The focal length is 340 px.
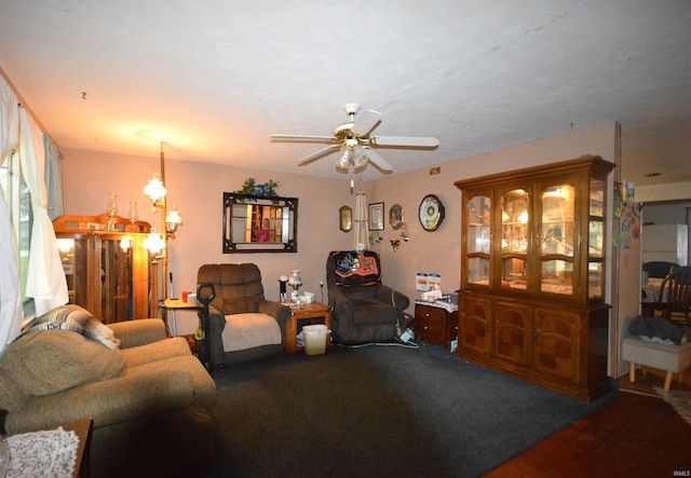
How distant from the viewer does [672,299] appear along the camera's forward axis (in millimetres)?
4059

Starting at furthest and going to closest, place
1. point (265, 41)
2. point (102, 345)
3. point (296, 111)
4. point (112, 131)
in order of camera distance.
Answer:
point (112, 131) > point (296, 111) > point (102, 345) > point (265, 41)

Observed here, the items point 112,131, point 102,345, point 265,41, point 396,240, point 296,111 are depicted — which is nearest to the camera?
point 265,41

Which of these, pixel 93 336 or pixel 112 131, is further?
pixel 112 131

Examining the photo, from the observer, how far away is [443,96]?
8.23 feet

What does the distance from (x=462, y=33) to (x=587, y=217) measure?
2.09 metres

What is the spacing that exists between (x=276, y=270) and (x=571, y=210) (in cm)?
384

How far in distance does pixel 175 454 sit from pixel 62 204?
10.5ft

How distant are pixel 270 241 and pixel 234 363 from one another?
1998 millimetres

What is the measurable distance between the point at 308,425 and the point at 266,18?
255 centimetres

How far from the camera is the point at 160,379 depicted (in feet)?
5.97

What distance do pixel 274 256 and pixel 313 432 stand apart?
10.3 ft

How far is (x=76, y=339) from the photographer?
1.88m

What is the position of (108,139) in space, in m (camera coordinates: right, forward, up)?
(-2.53, 3.62, 1.06)

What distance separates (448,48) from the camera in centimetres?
187

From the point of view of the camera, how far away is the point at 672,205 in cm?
709

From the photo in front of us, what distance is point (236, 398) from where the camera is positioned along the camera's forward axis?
9.34 feet

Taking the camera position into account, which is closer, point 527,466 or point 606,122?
point 527,466

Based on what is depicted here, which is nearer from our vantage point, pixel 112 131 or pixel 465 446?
pixel 465 446

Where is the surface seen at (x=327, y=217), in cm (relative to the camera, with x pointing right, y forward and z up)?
(-30, 570, 36)

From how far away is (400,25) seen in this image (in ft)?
5.46

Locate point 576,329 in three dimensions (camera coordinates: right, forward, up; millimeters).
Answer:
(1970, 2900, -775)

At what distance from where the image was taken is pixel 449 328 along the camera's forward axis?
13.6ft
